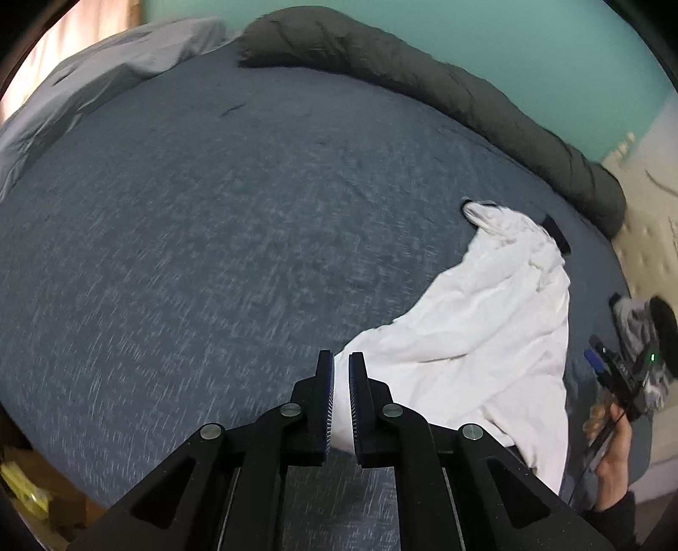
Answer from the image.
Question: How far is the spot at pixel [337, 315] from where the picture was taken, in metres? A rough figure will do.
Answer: Roughly 0.27 metres from the viewpoint.

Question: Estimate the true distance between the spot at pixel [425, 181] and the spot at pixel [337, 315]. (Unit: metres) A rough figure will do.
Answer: Best guess: 0.32 metres.

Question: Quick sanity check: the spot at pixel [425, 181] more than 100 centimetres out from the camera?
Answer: no

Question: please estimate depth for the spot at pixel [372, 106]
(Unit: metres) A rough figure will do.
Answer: It's about 0.55 metres away.

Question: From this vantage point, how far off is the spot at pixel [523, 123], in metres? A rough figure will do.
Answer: Looks like 0.65 metres.

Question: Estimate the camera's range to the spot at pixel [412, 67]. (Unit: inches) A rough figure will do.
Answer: The camera is 23 inches from the spot at pixel [412, 67].

